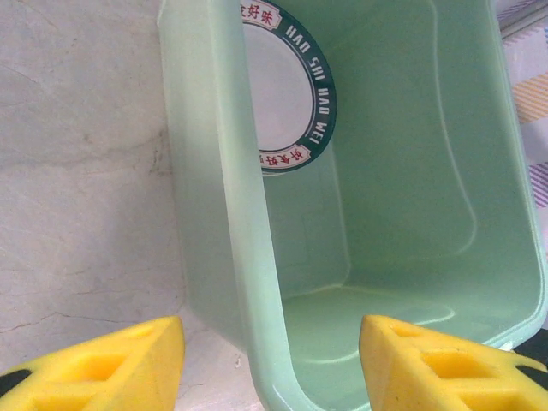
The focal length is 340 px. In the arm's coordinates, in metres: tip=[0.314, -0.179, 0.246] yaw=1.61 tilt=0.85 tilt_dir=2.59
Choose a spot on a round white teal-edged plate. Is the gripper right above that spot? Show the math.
Round white teal-edged plate: at (294, 96)
Going straight down, the gripper lands at: (127, 299)
Error right in the picture ~ 0.146 m
Error up in the picture ~ 0.210 m
Picture right, in the arm's axes = (cos(yaw), sin(yaw)) = (cos(1.61), sin(1.61)) = (-0.039, 0.999)
Picture up, in the arm's axes = (-sin(yaw), cos(yaw)) = (-0.999, -0.039)
Move = error right * picture right + error up * picture up = 0.146 * (-0.039, 0.999) + 0.210 * (-0.999, -0.039) = (-0.215, 0.138) m
New position = tip + move = (0.314, -0.179) + (-0.215, 0.138) = (0.099, -0.041) m
Length of the move = sqrt((-0.215)**2 + 0.138**2) = 0.255 m
Lined up (within 0.02 m)? 0.255 >= 0.02, so no
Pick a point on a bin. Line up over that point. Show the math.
Bin: at (408, 224)
Going straight down, the gripper lands at: (127, 299)
Error right in the picture ~ 0.246 m
Error up in the picture ~ 0.069 m
Picture right, in the arm's axes = (cos(yaw), sin(yaw)) = (cos(1.61), sin(1.61)) = (-0.039, 0.999)
Picture up, in the arm's axes = (-sin(yaw), cos(yaw)) = (-0.999, -0.039)
Move = error right * picture right + error up * picture up = 0.246 * (-0.039, 0.999) + 0.069 * (-0.999, -0.039) = (-0.079, 0.243) m
New position = tip + move = (0.314, -0.179) + (-0.079, 0.243) = (0.235, 0.064) m
Length of the move = sqrt((-0.079)**2 + 0.243**2) = 0.256 m
Lined up already (within 0.02 m)? 0.256 >= 0.02, so no
